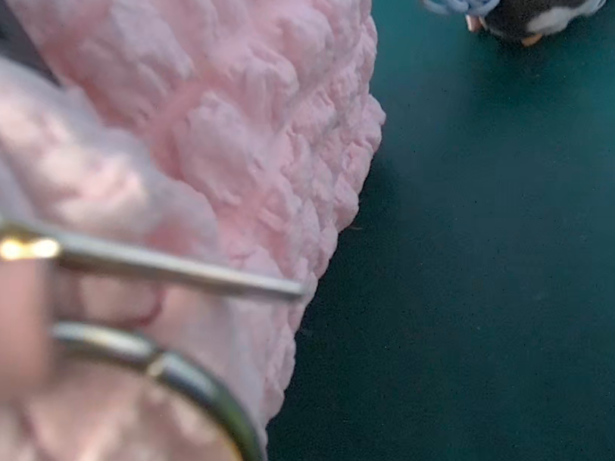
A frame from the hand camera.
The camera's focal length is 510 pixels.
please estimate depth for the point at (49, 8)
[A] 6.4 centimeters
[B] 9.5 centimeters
B
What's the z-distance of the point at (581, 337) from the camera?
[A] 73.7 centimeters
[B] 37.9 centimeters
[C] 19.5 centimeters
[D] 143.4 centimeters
C
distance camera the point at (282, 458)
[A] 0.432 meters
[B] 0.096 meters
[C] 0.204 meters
C
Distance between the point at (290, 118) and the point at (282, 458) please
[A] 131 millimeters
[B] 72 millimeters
A
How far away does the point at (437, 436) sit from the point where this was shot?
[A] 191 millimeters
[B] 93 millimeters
A
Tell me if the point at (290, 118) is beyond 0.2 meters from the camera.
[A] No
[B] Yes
A
